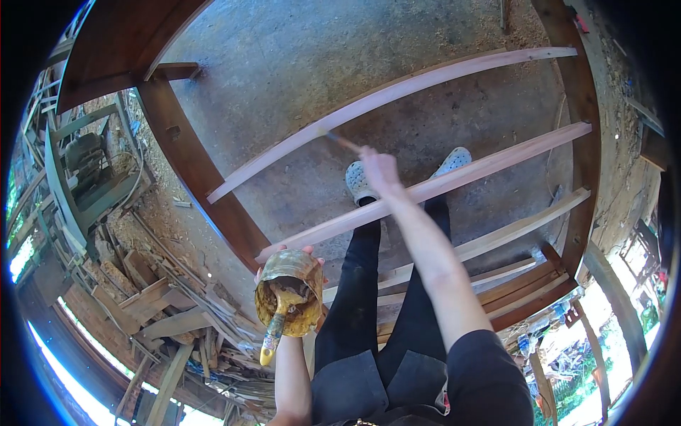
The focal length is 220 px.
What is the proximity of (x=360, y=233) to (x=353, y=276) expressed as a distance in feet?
0.73

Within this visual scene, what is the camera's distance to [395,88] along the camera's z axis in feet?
1.59

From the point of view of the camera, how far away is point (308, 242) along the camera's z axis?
79.7cm

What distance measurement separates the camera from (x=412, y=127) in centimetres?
86.2

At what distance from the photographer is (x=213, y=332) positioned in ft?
6.91

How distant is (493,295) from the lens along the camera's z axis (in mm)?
1069

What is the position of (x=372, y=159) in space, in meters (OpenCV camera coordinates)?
(0.077, -0.152, 0.531)

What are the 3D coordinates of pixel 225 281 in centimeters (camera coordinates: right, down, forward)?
(-96.6, 51.0, 158.4)

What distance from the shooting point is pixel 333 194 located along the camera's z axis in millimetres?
1090

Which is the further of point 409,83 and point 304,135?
point 304,135

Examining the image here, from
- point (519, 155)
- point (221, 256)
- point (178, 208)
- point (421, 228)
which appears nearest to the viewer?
point (421, 228)

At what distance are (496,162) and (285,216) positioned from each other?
1048mm

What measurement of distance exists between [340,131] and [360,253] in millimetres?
550

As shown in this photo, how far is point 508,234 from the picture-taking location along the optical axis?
0.70 meters

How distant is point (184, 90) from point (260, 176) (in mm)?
715

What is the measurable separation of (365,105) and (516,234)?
0.77 m

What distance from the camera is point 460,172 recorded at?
0.60 m

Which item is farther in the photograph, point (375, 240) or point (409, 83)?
point (375, 240)

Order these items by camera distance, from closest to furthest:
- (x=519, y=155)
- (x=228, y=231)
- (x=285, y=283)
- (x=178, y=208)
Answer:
1. (x=285, y=283)
2. (x=519, y=155)
3. (x=228, y=231)
4. (x=178, y=208)

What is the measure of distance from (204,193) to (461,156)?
3.488ft

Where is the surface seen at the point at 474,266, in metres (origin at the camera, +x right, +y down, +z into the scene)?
(0.900, 0.310, 1.256)

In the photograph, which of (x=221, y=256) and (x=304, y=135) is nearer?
(x=304, y=135)

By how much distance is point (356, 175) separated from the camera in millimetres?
948
